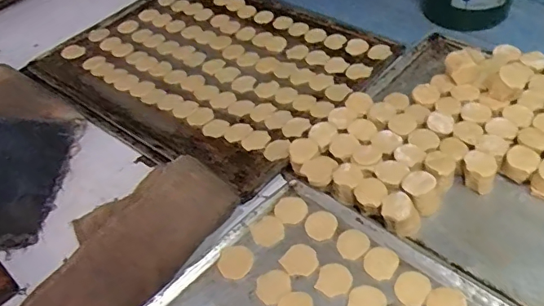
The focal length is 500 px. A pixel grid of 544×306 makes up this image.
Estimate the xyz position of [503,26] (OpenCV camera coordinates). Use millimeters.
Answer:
(996, -544, 2060)

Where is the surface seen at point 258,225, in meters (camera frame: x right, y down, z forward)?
(-0.013, 0.070, 0.478)

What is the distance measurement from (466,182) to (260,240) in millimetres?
227

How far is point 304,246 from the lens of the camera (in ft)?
1.50

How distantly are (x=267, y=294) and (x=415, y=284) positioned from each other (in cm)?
12.7

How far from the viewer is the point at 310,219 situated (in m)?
0.47

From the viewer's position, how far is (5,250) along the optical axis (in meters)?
0.54

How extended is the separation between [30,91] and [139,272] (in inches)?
13.63

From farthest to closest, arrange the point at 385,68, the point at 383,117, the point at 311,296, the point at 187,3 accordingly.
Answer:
the point at 187,3 → the point at 385,68 → the point at 383,117 → the point at 311,296

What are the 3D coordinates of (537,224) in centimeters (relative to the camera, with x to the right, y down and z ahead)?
(26.1, 7.1, 46.4)

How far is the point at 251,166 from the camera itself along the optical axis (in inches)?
22.55

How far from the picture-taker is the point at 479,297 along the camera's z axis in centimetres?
38.7

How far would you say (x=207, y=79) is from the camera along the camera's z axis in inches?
27.42

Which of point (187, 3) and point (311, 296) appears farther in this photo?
point (187, 3)

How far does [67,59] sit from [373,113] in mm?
468

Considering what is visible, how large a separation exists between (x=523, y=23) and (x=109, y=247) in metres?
2.12

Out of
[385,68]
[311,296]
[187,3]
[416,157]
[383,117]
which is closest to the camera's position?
[311,296]

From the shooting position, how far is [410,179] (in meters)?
0.48

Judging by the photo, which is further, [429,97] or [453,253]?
[429,97]

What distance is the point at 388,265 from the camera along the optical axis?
42.5 centimetres

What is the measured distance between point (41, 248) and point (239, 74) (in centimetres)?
32.9

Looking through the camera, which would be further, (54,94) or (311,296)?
(54,94)

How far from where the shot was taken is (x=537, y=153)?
49.0 cm
